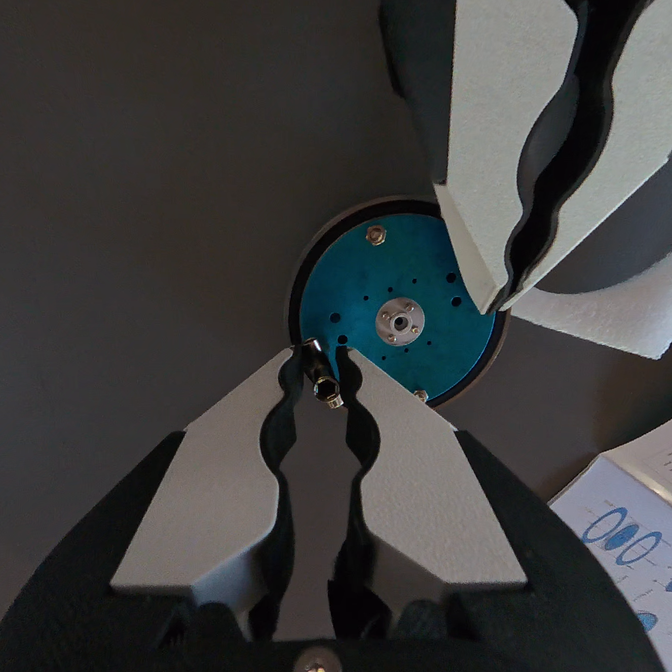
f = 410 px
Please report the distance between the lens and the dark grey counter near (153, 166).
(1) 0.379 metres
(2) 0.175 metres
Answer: 2
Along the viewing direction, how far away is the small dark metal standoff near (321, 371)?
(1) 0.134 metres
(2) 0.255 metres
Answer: 1
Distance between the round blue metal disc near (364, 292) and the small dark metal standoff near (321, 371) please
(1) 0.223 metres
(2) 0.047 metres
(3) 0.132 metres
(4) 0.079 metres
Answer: 2
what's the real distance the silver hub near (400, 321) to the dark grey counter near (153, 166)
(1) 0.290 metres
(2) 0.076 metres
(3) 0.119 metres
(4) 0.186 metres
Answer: 3
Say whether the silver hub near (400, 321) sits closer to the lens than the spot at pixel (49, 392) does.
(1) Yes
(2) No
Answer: 1
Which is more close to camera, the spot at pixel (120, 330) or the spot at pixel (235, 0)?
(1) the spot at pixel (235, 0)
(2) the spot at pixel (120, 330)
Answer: 1
